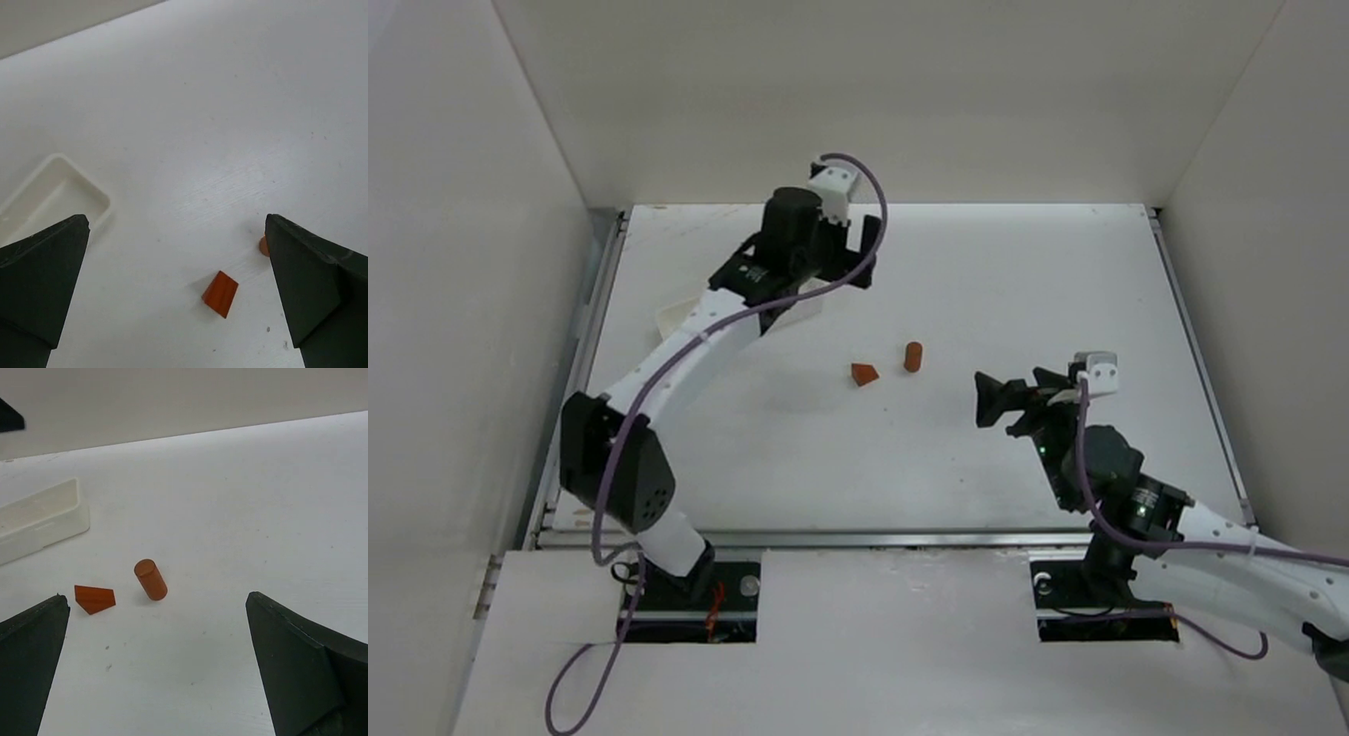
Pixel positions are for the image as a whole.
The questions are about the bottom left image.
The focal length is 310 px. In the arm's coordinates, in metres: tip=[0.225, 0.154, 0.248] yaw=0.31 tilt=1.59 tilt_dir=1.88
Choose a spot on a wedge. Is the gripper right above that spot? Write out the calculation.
Wedge: pixel (95, 599)
Going straight down, the gripper lands at: (227, 722)
Gap right in the picture: about -0.159 m
Gap up in the picture: about 0.163 m
Picture right, in the arm's axes = (cos(yaw), sin(yaw)) = (cos(0.31), sin(0.31)) = (0.952, 0.305)
Picture up, in the arm's axes = (-sin(yaw), cos(yaw)) = (-0.305, 0.952)
Move = gap right * picture right + gap up * picture up = -0.159 * (0.952, 0.305) + 0.163 * (-0.305, 0.952) = (-0.201, 0.107) m
Goal = tip + move = (0.225, 0.154) + (-0.201, 0.107) = (0.024, 0.261) m
Length of the move = sqrt((-0.201)^2 + 0.107^2) = 0.228 m
Lined up (within 0.02 m)? 0.228 >= 0.02, so no
